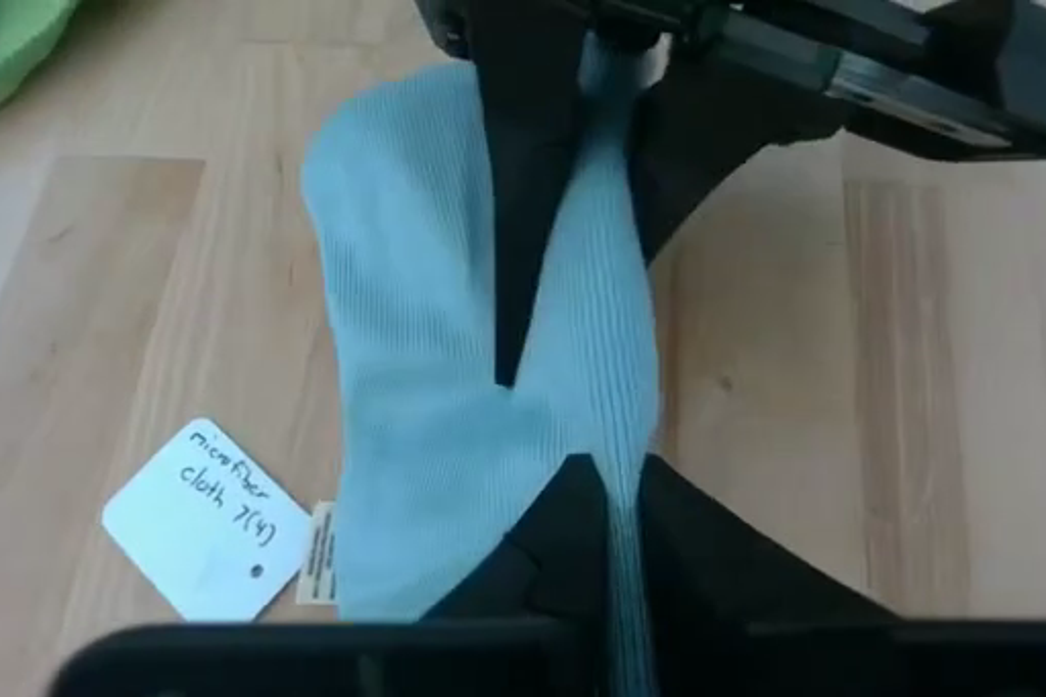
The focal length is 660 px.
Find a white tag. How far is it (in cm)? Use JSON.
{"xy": [207, 524], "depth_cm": 16.1}
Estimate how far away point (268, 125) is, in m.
0.20
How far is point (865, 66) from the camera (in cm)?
11.9
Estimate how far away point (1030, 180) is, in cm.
18.3
